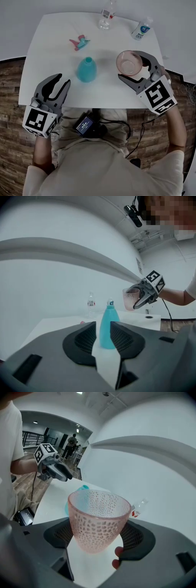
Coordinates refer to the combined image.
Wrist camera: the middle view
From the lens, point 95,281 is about 75.5 centimeters away.
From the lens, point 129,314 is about 49.1 centimeters away.
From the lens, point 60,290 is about 52.7 centimeters away.
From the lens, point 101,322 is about 18.1 centimeters away.
